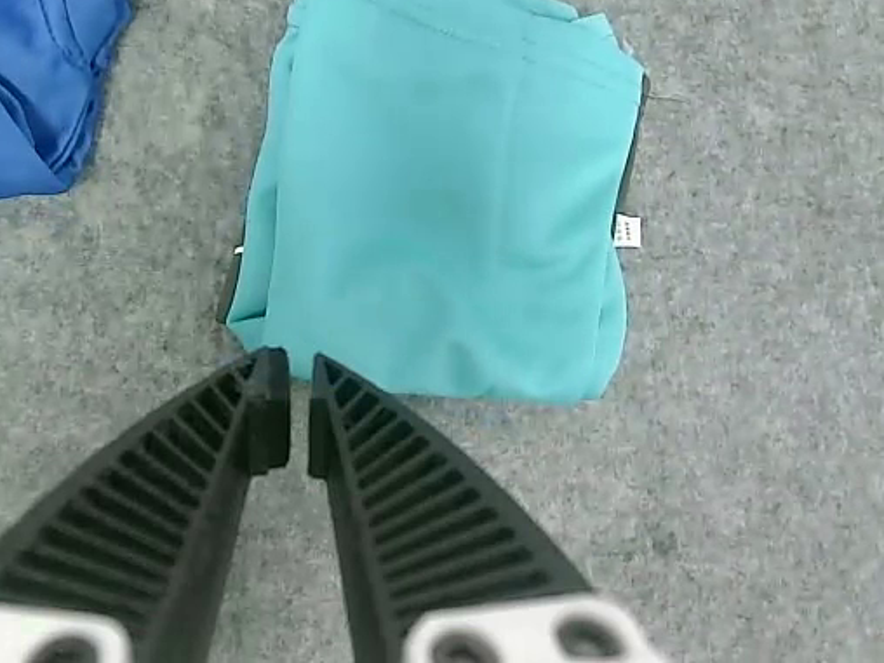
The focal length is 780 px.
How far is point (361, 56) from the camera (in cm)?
28.7
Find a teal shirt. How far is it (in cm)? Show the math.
Location: (448, 195)
Edge pixels: (263, 142), (615, 201)
Size in the image = sqrt((615 - 263)^2 + (201 - 142)^2) = 357 px
True size ≈ 14.1 cm
Depth = focal length * true size / size in the image = 780 * 14.1 / 357 = 30.8 cm
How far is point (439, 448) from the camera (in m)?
0.10
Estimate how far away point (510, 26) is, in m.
0.30
